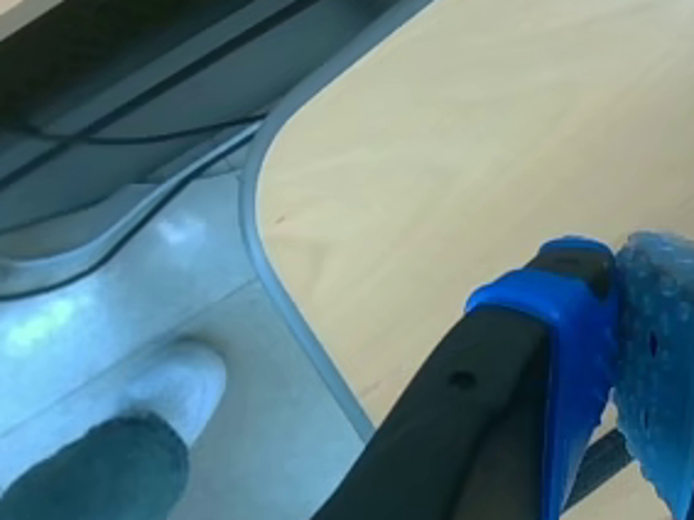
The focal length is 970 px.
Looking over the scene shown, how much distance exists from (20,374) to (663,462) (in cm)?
121.2

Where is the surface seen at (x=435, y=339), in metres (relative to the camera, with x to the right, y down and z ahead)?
(0.035, 0.031, 0.379)

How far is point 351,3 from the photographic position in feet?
2.19

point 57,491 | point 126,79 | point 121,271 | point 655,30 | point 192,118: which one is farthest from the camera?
point 121,271

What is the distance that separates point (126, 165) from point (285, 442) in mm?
448

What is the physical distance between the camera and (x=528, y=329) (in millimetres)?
101

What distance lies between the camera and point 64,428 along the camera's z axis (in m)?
1.25

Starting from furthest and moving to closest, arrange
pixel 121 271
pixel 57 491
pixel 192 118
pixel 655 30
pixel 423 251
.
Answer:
pixel 121 271
pixel 57 491
pixel 192 118
pixel 423 251
pixel 655 30

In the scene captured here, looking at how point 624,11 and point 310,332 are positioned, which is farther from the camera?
point 310,332

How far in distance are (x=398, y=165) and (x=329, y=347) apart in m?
0.08

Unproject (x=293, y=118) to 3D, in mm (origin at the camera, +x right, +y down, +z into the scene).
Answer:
(-19, -53, 369)

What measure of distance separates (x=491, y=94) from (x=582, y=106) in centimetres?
3.4

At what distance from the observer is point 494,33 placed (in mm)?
353

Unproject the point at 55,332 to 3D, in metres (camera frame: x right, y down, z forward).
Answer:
(-0.339, 0.086, 1.231)

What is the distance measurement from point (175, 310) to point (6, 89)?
2.188 ft

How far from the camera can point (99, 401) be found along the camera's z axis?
123.8cm

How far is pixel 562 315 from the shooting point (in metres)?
0.10

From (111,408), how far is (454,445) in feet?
3.94

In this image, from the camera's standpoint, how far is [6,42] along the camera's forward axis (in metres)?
0.53

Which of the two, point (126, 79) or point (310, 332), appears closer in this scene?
point (310, 332)

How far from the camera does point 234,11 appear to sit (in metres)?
0.56

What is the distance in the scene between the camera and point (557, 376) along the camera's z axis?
0.346ft

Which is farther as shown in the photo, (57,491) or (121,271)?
(121,271)
